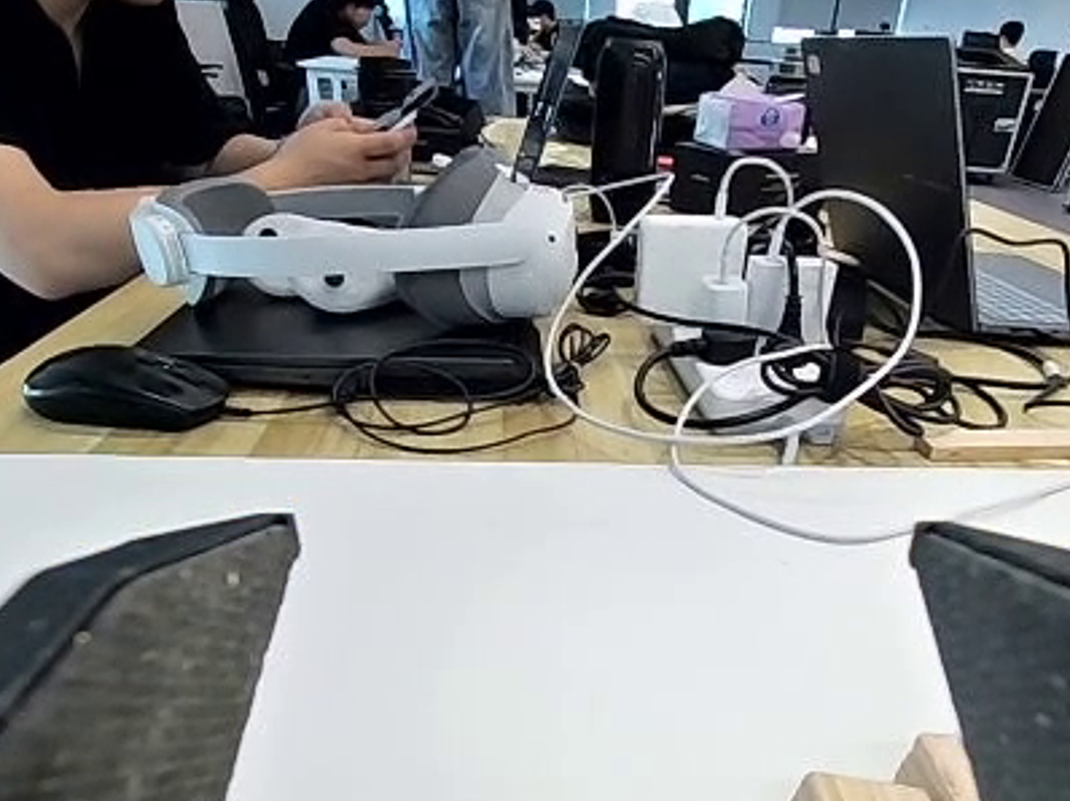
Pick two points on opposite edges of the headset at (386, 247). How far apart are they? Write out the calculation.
Physical span ≈ 26.6 cm
Edges: (148, 274), (573, 226)
Apparent span = sqrt((573 - 148)^2 + (274 - 226)^2) = 428 px
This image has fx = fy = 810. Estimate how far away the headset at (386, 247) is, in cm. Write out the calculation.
Depth = focal length * physical span / apparent span = 810 * 26.6 / 428 = 50.3 cm
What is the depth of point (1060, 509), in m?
0.435
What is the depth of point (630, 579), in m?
0.350
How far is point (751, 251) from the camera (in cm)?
57.7
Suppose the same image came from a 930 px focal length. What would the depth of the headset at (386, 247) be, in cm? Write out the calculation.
Depth = focal length * physical span / apparent span = 930 * 26.6 / 428 = 57.8 cm
